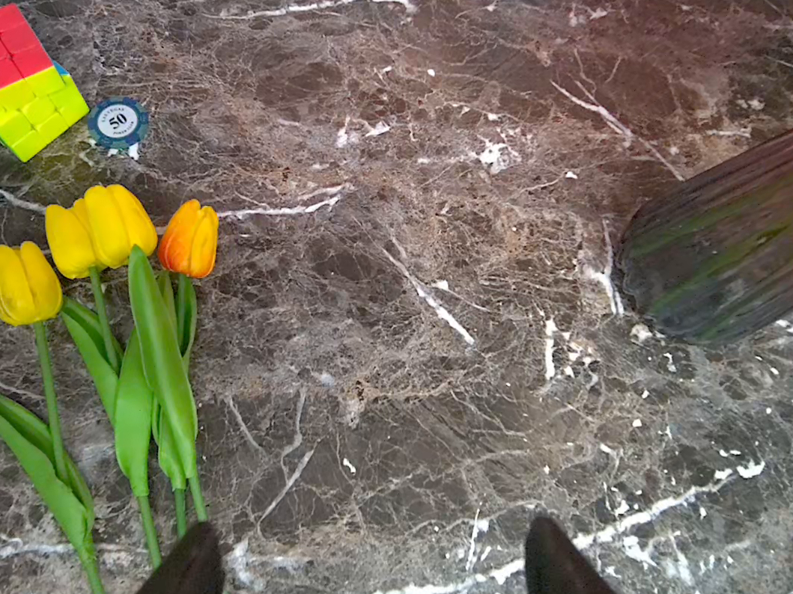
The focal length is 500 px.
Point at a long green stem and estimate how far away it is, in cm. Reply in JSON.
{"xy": [40, 328], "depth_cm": 29.4}
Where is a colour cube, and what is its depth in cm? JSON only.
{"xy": [15, 91], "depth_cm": 30.2}
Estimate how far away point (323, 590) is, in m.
0.272
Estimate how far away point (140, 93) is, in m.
0.370
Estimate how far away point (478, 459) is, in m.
0.308
